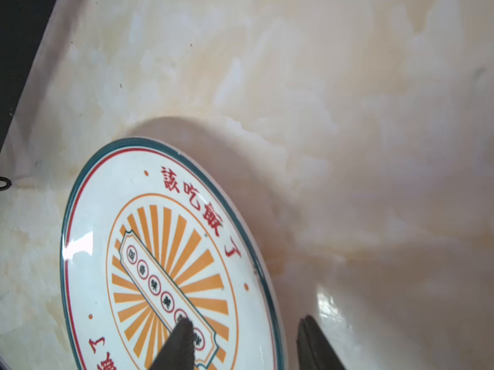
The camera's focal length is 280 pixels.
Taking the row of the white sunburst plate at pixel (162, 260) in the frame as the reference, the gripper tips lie below it.
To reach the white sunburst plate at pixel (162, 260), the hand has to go left.
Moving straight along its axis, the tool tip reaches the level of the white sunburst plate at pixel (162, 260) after 63 millimeters.
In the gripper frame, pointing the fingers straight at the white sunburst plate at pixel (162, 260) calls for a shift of 44 millimeters to the left and 27 millimeters down.
